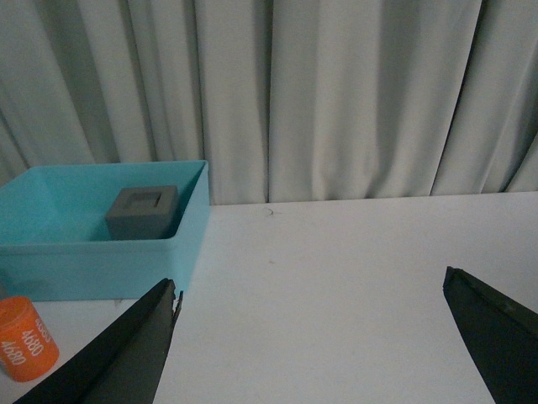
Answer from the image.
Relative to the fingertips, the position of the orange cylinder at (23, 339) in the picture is lower.
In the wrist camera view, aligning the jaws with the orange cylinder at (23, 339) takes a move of 0.255 m to the left and 0.212 m down.
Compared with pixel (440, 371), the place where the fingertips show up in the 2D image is higher.
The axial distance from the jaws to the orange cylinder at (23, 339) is 0.144 m.
